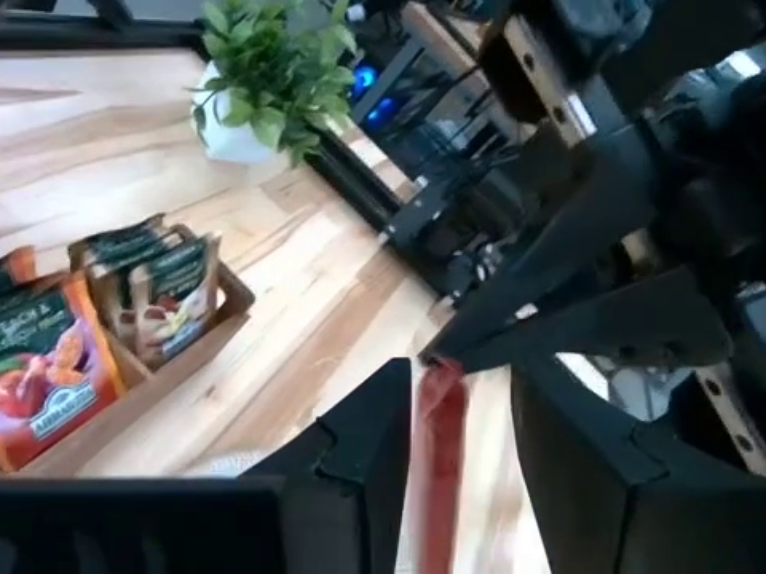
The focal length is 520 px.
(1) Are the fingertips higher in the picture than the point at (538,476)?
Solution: Yes
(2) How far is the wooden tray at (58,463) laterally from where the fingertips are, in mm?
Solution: Left: 175mm
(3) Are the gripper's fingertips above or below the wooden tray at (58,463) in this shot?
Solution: Above
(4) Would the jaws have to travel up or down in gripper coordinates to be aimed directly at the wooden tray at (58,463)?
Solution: Down
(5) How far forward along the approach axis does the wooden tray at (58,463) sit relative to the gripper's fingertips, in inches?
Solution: 3.8in
